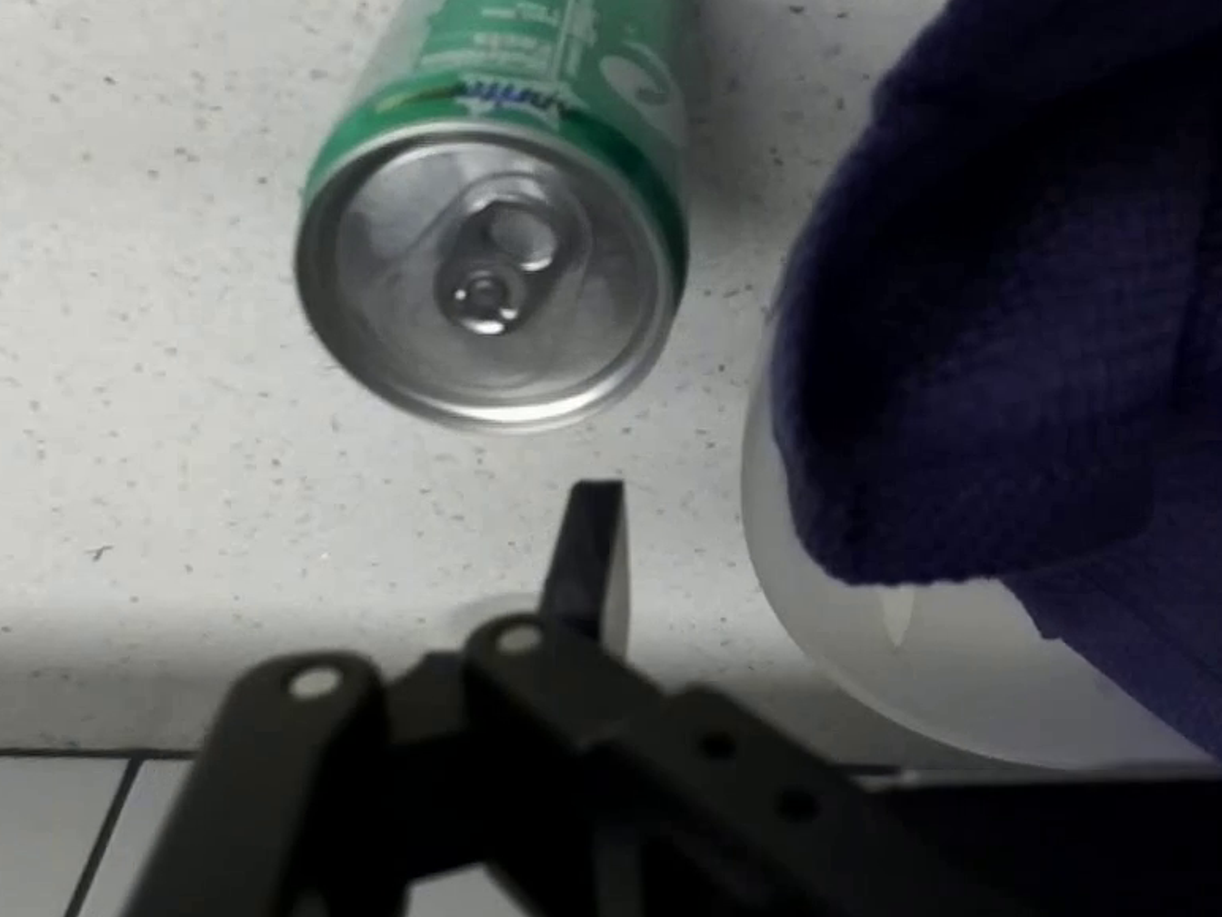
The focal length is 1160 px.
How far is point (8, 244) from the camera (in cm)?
28.3
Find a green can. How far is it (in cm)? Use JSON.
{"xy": [496, 233], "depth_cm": 16.0}
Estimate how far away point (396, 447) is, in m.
0.323
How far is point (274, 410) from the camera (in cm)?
31.5
